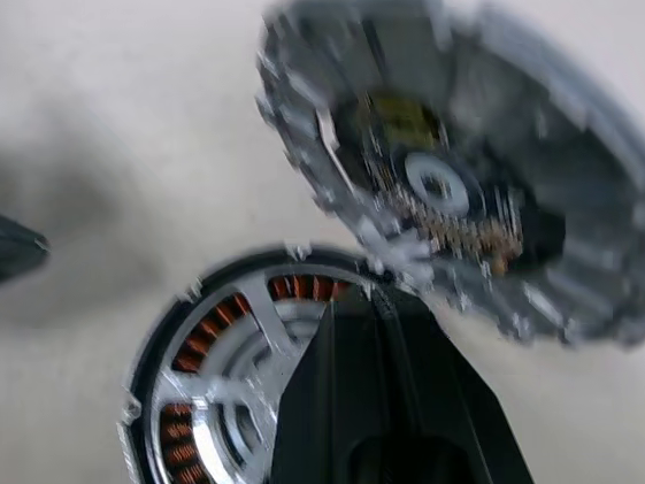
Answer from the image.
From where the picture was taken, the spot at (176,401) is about 5in away.
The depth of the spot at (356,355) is 3in.
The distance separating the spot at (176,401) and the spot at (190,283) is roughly 2in.
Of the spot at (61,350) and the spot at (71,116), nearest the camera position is the spot at (61,350).
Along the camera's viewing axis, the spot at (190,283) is 7in out.
